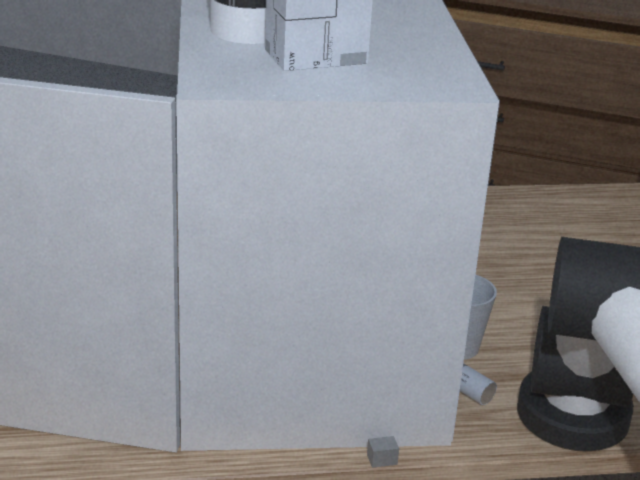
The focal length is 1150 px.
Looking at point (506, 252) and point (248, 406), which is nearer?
point (248, 406)

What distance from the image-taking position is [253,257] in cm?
122.0

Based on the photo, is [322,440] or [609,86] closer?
[322,440]

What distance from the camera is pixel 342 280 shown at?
1244mm

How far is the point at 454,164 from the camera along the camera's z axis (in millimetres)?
1186

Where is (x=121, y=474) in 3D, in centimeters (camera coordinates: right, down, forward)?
(-22.4, 26.5, 130.1)

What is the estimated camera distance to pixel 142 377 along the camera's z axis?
1.289 metres

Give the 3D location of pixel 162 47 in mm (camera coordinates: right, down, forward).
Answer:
(-574, -701, 4193)

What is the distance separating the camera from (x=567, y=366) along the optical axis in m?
1.340

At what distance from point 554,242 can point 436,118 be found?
2.354ft

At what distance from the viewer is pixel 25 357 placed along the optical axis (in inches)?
51.35

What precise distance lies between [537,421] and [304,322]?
12.87 inches

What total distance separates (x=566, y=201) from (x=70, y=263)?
991 mm

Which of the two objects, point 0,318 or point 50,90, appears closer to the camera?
point 50,90

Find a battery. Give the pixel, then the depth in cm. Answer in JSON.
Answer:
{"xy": [477, 385], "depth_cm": 143.3}

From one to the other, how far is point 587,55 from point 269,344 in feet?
4.275

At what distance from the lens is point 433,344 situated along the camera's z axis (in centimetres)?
129.8

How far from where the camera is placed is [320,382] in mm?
1310
